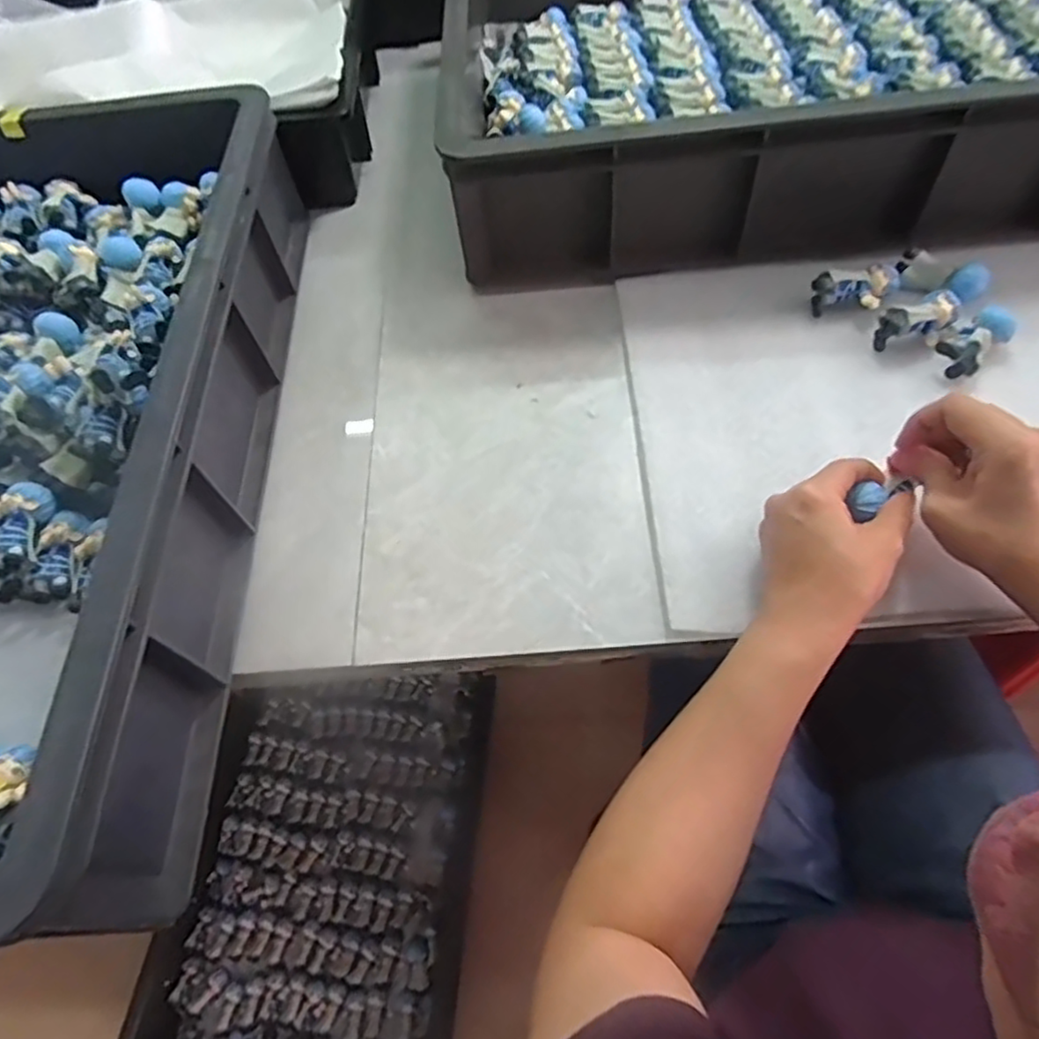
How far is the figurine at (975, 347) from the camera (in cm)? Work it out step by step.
Edge pixels: (944, 375), (1011, 314)
Real size ~ 6.5 cm
Size in the image = sqrt((1011 - 944)**2 + (375 - 314)**2) = 91 px
Focal length ~ 650 px
Distance = focal length * real size / size in the image = 650 * 6.5 / 91 = 46.4 cm
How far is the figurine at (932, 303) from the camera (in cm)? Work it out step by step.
Edge pixels: (873, 343), (990, 275)
Real size ~ 10.0 cm
Size in the image = sqrt((990 - 873)**2 + (343 - 275)**2) = 135 px
Distance = focal length * real size / size in the image = 650 * 10.0 / 135 = 48.1 cm
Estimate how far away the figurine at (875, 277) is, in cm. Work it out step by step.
Edge pixels: (810, 301), (956, 263)
Real size ~ 11.6 cm
Size in the image = sqrt((956 - 810)**2 + (301 - 263)**2) = 151 px
Distance = focal length * real size / size in the image = 650 * 11.6 / 151 = 49.9 cm
